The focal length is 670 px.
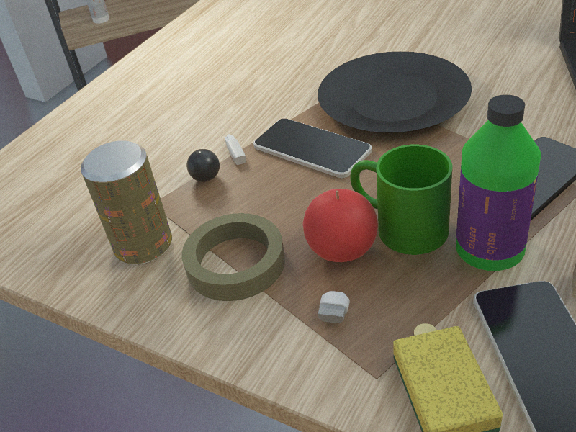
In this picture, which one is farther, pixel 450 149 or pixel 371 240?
pixel 450 149

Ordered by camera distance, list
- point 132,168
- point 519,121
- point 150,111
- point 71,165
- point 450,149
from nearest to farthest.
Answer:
point 519,121 < point 132,168 < point 450,149 < point 71,165 < point 150,111

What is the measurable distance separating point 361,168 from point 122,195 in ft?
0.793

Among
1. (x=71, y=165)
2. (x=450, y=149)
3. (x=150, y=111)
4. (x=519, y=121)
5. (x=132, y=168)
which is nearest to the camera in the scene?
(x=519, y=121)

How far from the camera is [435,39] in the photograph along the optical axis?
102.2 centimetres

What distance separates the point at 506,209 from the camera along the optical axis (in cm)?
60.8

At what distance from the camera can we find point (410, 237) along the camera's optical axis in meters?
0.675

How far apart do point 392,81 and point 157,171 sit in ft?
1.139

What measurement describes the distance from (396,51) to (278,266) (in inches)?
17.42

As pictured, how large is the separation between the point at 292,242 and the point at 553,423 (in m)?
0.313

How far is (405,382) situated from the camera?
22.36 inches

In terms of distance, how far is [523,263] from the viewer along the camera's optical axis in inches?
26.23

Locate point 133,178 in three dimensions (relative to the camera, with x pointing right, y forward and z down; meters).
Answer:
(-0.150, 0.657, -0.037)

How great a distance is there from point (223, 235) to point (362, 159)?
199 millimetres

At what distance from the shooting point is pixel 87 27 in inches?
75.08

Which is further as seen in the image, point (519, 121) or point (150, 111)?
point (150, 111)

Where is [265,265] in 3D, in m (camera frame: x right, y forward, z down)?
(-0.023, 0.670, 0.049)

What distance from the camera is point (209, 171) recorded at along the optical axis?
79.8 cm

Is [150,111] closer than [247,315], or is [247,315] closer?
[247,315]

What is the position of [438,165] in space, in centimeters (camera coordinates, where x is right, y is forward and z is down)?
(15.2, 68.5, -5.1)

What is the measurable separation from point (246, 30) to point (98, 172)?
54.8 cm

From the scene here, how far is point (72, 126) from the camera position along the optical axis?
0.957m

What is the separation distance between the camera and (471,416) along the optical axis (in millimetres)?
520
